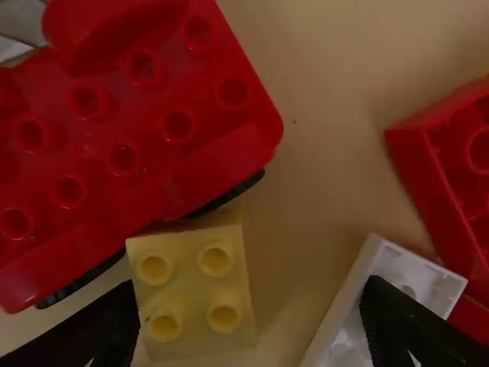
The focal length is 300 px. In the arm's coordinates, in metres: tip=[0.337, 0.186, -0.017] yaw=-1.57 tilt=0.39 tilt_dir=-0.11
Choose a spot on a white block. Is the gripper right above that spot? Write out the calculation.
White block: pixel (338, 345)
Going straight down, the gripper lands at: (252, 294)
Offset right in the image ≈ 0.029 m
Offset up in the image ≈ -0.019 m
Image right, in the arm's axes = (cos(yaw), sin(yaw)) = (cos(-1.57), sin(-1.57)) = (0.001, -1.000)
Image up, in the arm's axes = (-sin(yaw), cos(yaw)) = (1.000, 0.001)
Move = offset right × image right + offset up × image up = 0.029 × (0.001, -1.000) + (-0.019) × (1.000, 0.001) = (-0.019, -0.029) m
Goal = tip + move = (0.337, 0.186) + (-0.019, -0.029) = (0.318, 0.157) m
Length of the move = √((-0.019)² + (-0.029)²) = 0.035 m
Lined up (within 0.02 m)? 0.035 ≥ 0.02, so no
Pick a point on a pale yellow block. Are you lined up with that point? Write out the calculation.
Pale yellow block: pixel (189, 271)
Going straight down, the gripper lands at: (252, 294)
Offset right in the image ≈ -0.018 m
Offset up in the image ≈ 0.013 m
Image right, in the arm's axes = (cos(yaw), sin(yaw)) = (cos(-1.57), sin(-1.57)) = (0.001, -1.000)
Image up, in the arm's axes = (-sin(yaw), cos(yaw)) = (1.000, 0.001)
Move = offset right × image right + offset up × image up = -0.018 × (0.001, -1.000) + 0.013 × (1.000, 0.001) = (0.013, 0.018) m
Goal = tip + move = (0.337, 0.186) + (0.013, 0.018) = (0.350, 0.204) m
Length of the move = √(0.013² + 0.018²) = 0.022 m
Lined up (within 0.02 m)? 0.022 ≥ 0.02, so no
